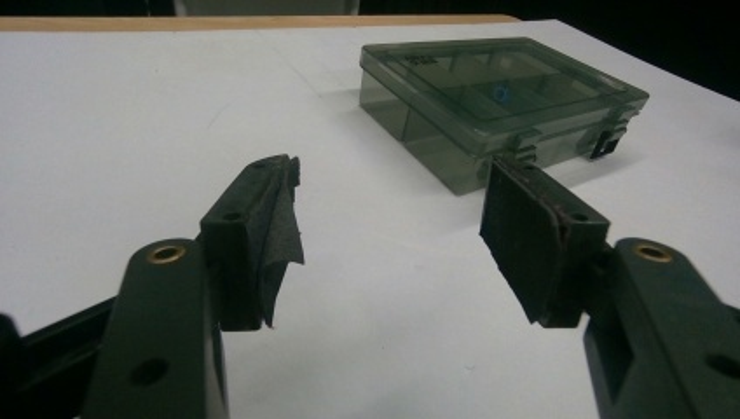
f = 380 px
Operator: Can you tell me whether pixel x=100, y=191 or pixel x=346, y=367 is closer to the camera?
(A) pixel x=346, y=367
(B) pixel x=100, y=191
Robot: A
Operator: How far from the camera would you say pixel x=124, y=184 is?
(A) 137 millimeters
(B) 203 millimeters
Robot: B
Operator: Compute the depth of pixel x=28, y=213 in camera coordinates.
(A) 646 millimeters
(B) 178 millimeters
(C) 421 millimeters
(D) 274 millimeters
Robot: B
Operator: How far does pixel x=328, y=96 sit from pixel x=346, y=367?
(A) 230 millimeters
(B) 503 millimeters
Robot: A
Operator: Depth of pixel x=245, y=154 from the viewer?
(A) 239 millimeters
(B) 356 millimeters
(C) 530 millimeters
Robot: A
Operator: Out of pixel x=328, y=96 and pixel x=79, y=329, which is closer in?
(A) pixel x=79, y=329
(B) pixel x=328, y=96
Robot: A
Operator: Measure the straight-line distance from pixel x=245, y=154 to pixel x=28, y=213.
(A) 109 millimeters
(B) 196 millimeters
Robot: A
